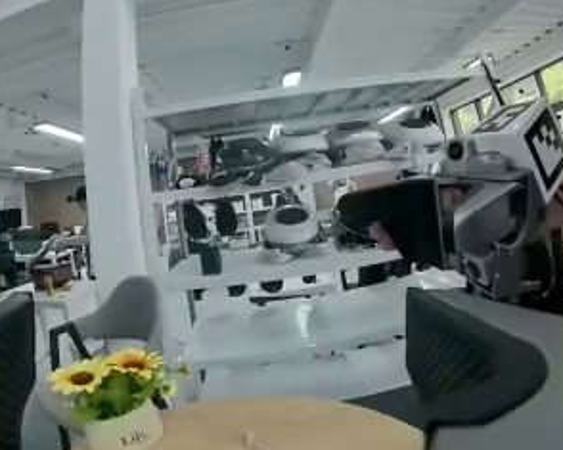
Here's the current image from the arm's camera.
> Who is nearer to the camera, the spot at pixel (77, 374) or the spot at pixel (52, 345)?
The spot at pixel (77, 374).
> Which is further into the scene, the spot at pixel (129, 159) or the spot at pixel (299, 341)?
The spot at pixel (299, 341).
> Find the distance between the spot at pixel (382, 328) and the camera. Give it in m.
1.47m.
> Which is at less depth: the spot at pixel (159, 25) or the spot at pixel (133, 167)?
The spot at pixel (133, 167).
